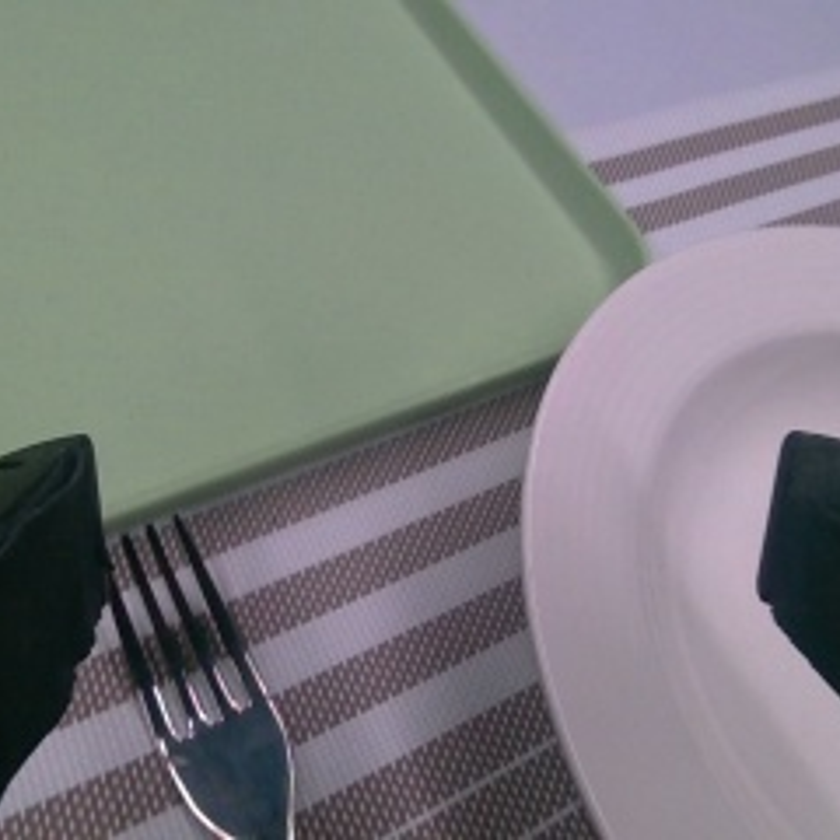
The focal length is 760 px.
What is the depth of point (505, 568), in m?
0.184
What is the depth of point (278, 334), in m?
0.207
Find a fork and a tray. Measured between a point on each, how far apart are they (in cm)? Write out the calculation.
Fork: pixel (225, 747), depth ≈ 15.3 cm
Tray: pixel (201, 232), depth ≈ 22.1 cm
Gap across the image ≈ 12.2 cm
Depth gap = 22.1 - 15.3 = 6.8 cm
Distance = sqrt(gap across the image^2 + depth gap^2) = sqrt(12.2^2 + 6.8^2) = 14.0 cm
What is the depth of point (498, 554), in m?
0.186
